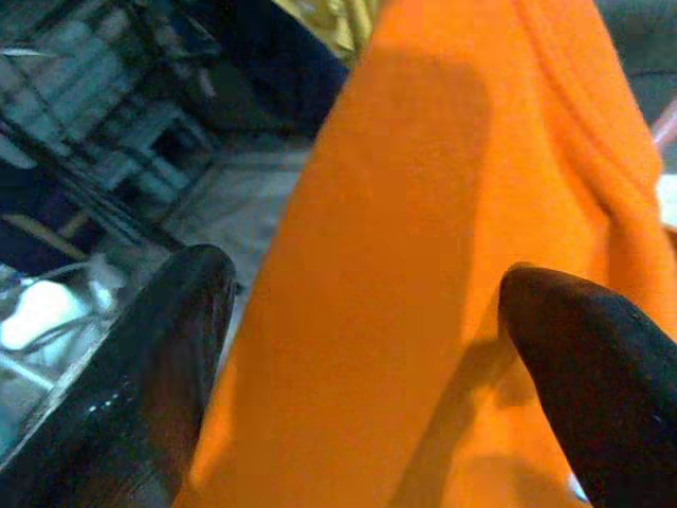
### Guess how far the surface at (452, 312) is from the lens.
Roughly 96 mm.

### Guess how far the surface at (590, 356) is from the lens.
Roughly 70 mm.

### Guess how far the orange cloth @ (403, 296) is from the lens.
Roughly 92 mm.

### Guess how far the surface at (460, 471) is from the lens.
Roughly 105 mm.

